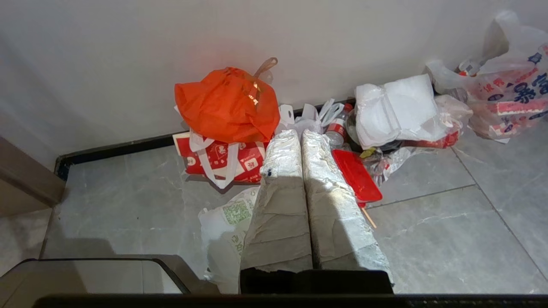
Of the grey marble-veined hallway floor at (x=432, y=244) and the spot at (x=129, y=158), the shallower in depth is the grey marble-veined hallway floor at (x=432, y=244).
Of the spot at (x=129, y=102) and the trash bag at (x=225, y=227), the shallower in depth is the trash bag at (x=225, y=227).
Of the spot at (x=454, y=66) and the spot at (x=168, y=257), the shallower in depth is the spot at (x=168, y=257).
